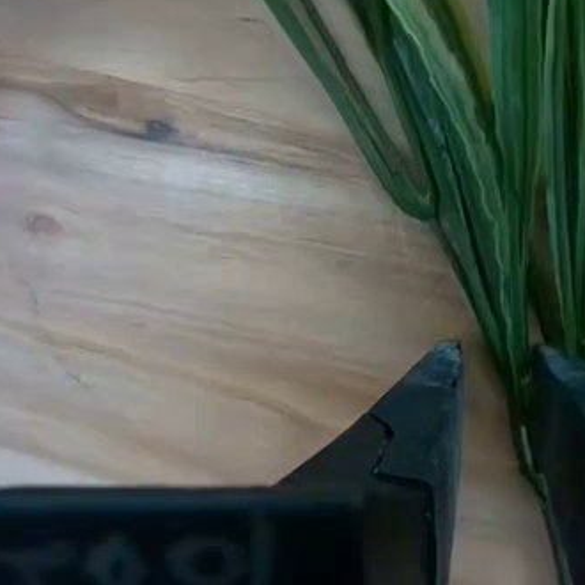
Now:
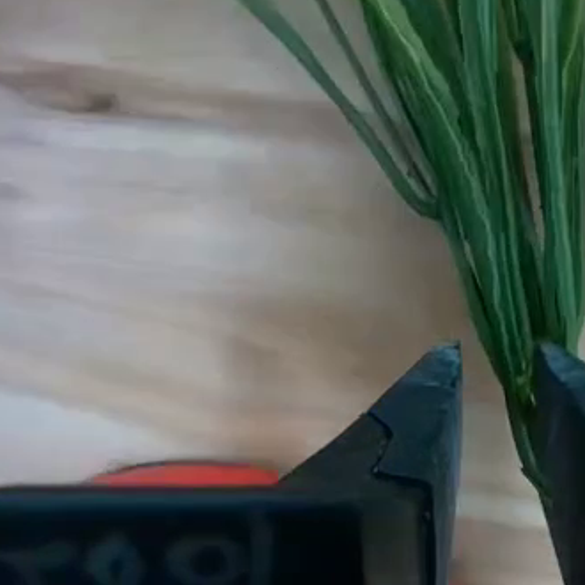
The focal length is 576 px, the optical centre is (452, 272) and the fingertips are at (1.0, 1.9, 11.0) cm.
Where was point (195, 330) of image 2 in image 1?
[216, 393]
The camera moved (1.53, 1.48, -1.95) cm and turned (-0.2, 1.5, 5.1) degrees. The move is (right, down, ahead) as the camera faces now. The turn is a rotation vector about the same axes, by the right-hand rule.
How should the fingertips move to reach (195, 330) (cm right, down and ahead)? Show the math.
Match in image 1: (216, 393)
Lens distortion: small
With the camera's turn undone = (216, 393) rotated by (0.2, -1.5, -5.1) degrees = (210, 414)
Parallax in y = 414 - 330 = 84 px
Pixels from centre = 414 - 272 = 142 px
Depth = (focal length × move down - pixels from centre × move ahead) / parallax = (576 × 1.48 - 142 × (-1.95)) / 84 = (852.48 - (-276.9)) / 84 = 1129.38 / 84 = 13.4 cm
Right of the camera = (x - centre x) × depth / focal length = (195 - 452) × 13.4 / 576 = -6.0 cm
Down from the camera = (y - centre y) × depth / focal length = (330 - 272) × 13.4 / 576 = 1.3 cm
Offset = (right, down, depth) - fingertips = (-6.0, 1.3, 13.4) - (1.0, 1.9, 11.0) = (-7.0, -0.6, 2.4) cm
Would the fingertips close on that exact spot? no
